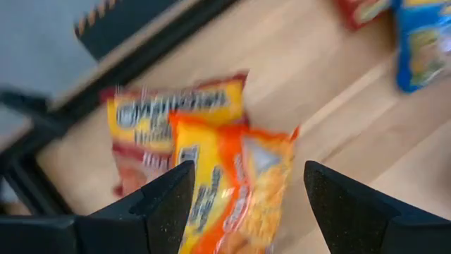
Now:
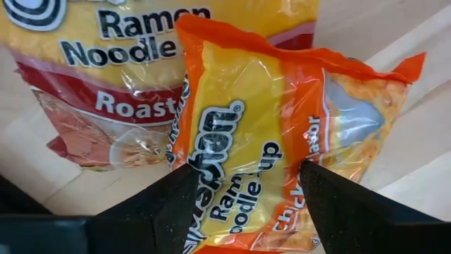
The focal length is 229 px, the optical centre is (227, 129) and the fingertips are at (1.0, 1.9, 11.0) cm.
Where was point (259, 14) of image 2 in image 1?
[215, 114]
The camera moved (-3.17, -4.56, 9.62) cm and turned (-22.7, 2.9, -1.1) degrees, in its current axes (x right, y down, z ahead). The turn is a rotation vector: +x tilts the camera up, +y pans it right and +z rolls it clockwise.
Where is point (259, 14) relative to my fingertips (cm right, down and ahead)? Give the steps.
Same point in image 1: (215, 114)
Lens distortion: small
Corrected for the turn = (215, 114) rotated by (22.7, -2.9, 1.1) degrees = (202, 14)
Parallax in x = 202 − 259 = -57 px
Pixels from centre = 202 − 227 = -25 px
Depth = (focal length × move right − pixels from centre × move ahead) / parallax = (229 × (-3.17) − (-25) × 9.62) / (-57) = (-725.93 − (-240.5)) / (-57) = -485.43 / (-57) = 8.5 cm
Right of the camera = (x − centre x) × depth / focal length = (259 − 227) × 8.5 / 229 = 1.2 cm
Down from the camera = (y − centre y) × depth / focal length = (14 − 129) × 8.5 / 229 = -4.3 cm
Offset = (right, down, depth) − fingertips = (1.2, -4.3, 8.5) − (1.0, 1.9, 11.0) = (0.2, -6.2, -2.5) cm
Between the fingers? no
